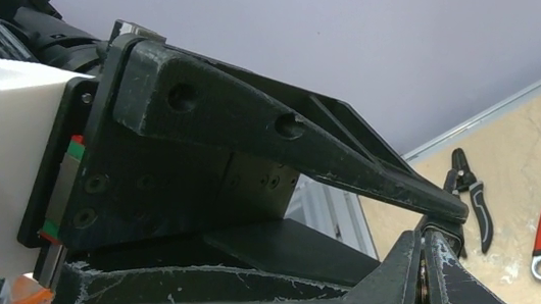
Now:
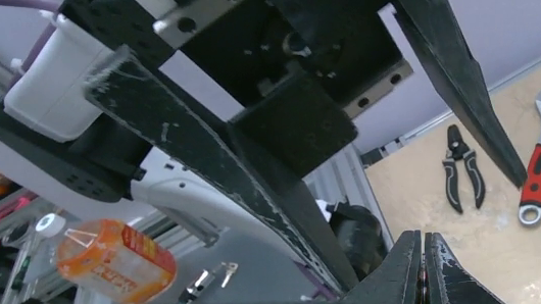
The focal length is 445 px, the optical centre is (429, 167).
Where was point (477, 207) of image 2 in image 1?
[483, 252]
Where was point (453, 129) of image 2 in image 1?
[459, 153]
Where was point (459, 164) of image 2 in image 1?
[464, 198]
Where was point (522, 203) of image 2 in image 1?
[535, 252]
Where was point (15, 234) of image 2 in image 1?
out of view
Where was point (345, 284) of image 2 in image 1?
moved
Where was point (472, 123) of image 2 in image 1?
moved
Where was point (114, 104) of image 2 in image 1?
moved
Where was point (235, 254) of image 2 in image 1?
hidden
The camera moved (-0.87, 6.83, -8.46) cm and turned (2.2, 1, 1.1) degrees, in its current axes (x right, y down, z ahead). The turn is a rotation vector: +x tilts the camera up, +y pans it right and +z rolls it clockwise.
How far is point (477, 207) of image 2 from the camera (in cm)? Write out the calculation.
In image 1: (483, 252)
Lens distortion: small
Without the rotation = (483, 252) rotated by (-2.2, -1, -1.1) degrees = (477, 269)
Shift in y = 269 - 207 = 62 px
Pixels from centre = 269 - 167 = 102 px
Depth = (focal length * move down - pixels from centre * move ahead) / shift = (445 * 6.83 - 102 * (-8.46)) / 62 = (3039.35 - (-862.92)) / 62 = 3902.27 / 62 = 62.9 cm
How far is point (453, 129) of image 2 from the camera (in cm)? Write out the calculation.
In image 1: (459, 153)
Lens distortion: small
Without the rotation = (459, 153) rotated by (-2.2, -1, -1.1) degrees = (451, 170)
Shift in y = 170 - 129 = 41 px
Pixels from centre = 170 - 167 = 3 px
Depth = (focal length * move down - pixels from centre * move ahead) / shift = (445 * 6.83 - 3 * (-8.46)) / 41 = (3039.35 - (-25.38)) / 41 = 3064.73 / 41 = 74.7 cm
